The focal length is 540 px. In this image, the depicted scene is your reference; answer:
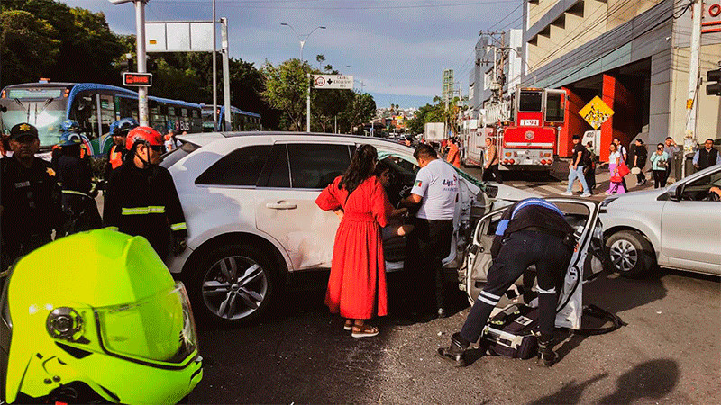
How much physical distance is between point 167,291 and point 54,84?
1832 cm

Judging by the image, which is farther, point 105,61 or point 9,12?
point 105,61

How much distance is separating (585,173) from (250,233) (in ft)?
45.6

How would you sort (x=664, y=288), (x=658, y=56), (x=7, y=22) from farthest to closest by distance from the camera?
(x=7, y=22)
(x=658, y=56)
(x=664, y=288)

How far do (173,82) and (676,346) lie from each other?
49141 millimetres

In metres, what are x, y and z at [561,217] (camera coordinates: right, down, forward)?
(1.52, 0.11, 4.09)

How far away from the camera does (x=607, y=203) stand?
23.4 ft

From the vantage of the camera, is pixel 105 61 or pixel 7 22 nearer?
pixel 7 22

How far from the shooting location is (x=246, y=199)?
4.76 m

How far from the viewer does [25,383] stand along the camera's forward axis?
154 centimetres

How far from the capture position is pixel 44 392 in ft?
5.08

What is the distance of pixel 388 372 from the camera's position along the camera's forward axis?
4.05 metres

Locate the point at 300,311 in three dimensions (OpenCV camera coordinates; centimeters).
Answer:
(-59, 108, 533)

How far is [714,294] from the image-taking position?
6176mm

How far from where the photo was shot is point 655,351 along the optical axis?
14.7ft

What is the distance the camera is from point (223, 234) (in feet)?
15.3

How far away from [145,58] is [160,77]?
36395 millimetres

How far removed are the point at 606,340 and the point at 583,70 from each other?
3116cm

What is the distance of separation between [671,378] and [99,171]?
16260mm

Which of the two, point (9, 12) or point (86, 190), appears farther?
point (9, 12)

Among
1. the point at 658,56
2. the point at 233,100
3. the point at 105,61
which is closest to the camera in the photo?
the point at 658,56

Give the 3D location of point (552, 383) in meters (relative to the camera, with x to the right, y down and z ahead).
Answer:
(1.38, 1.30, 3.88)

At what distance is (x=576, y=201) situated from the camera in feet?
16.0
